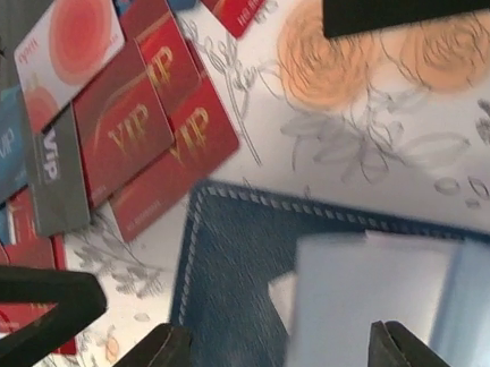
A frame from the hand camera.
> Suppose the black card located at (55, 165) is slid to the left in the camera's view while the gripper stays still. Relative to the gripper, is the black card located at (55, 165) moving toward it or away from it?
Away from it.
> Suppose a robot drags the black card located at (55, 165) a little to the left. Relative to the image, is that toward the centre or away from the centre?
Away from the centre.
